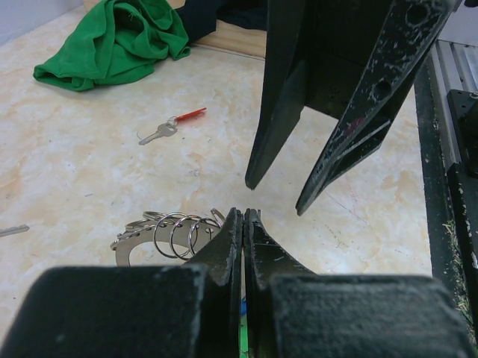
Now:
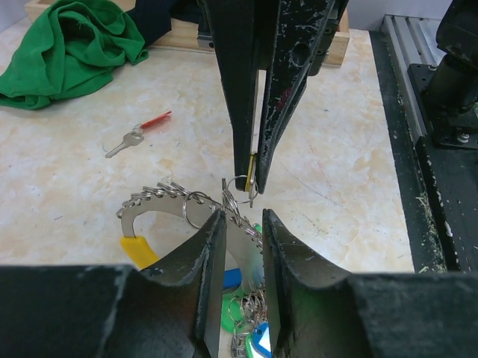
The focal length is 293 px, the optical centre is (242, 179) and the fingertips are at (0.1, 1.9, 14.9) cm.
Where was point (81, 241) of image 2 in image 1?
[107, 220]
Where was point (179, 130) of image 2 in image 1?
[212, 127]
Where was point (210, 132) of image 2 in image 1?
[242, 133]
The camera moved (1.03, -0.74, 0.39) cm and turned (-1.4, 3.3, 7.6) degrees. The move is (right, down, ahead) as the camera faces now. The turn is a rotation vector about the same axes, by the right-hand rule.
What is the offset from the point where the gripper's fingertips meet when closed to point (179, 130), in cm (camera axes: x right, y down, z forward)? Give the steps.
In image 1: (212, 127)
Lens distortion: small
Without the rotation = (212, 127) rotated by (1.4, -3.3, -7.6) degrees = (187, 125)
Shift in x = 187 - 179 = 8 px, too small to triangulate
Depth ~ 38.9 cm
Right of the camera = (x - centre x) * depth / focal length = (179 - 242) * 38.9 / 293 = -8.4 cm
Down from the camera = (y - centre y) * depth / focal length = (130 - 179) * 38.9 / 293 = -6.5 cm
Offset = (right, down, depth) - fingertips = (-8.4, -6.5, 38.9) - (0.1, 1.9, 14.9) = (-8.5, -8.4, 24.0) cm
Between the fingers? no
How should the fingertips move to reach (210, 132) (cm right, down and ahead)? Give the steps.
In image 1: (242, 133)
Lens distortion: small
Without the rotation = (242, 133) rotated by (1.4, -3.3, -7.6) degrees = (219, 127)
Shift in x = 219 - 210 = 9 px, too small to triangulate
Depth ~ 38.7 cm
Right of the camera = (x - centre x) * depth / focal length = (210 - 242) * 38.7 / 293 = -4.2 cm
Down from the camera = (y - centre y) * depth / focal length = (132 - 179) * 38.7 / 293 = -6.2 cm
Offset = (right, down, depth) - fingertips = (-4.2, -6.2, 38.7) - (0.1, 1.9, 14.9) = (-4.3, -8.1, 23.8) cm
Between the fingers? no
